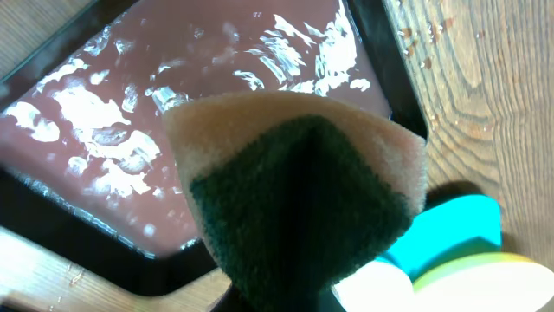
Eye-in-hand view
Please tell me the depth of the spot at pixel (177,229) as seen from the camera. The camera sees the spot at pixel (177,229) at a depth of 256 millimeters.
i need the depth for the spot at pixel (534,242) In camera coordinates, the spot at pixel (534,242) has a depth of 363 millimeters.
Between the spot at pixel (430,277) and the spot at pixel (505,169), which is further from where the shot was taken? Between the spot at pixel (505,169) and the spot at pixel (430,277), the object deeper in the scene is the spot at pixel (430,277).
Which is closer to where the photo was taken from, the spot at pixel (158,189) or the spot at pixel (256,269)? Looking at the spot at pixel (158,189) and the spot at pixel (256,269), what sits nearer the lens is the spot at pixel (256,269).
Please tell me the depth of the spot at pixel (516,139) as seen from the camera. The z-distance from the camera to the spot at pixel (516,139) is 260 millimeters.
